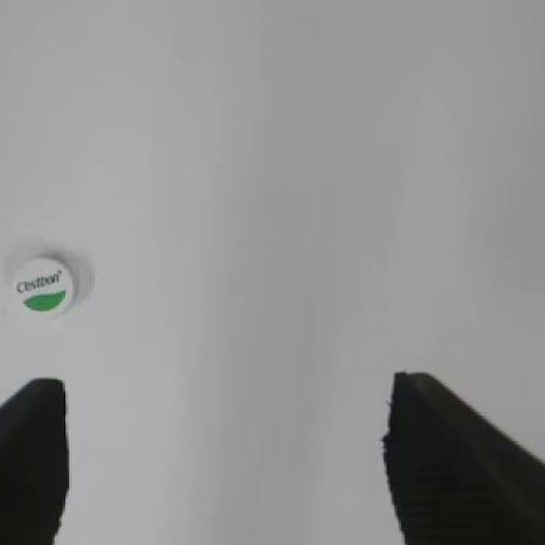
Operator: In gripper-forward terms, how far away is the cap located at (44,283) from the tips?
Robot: That'd be 7.7 inches.
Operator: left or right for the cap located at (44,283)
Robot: Left for the cap located at (44,283).
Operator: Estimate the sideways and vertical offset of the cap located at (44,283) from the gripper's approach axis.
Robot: Go 3.5 inches left and 2.2 inches down.
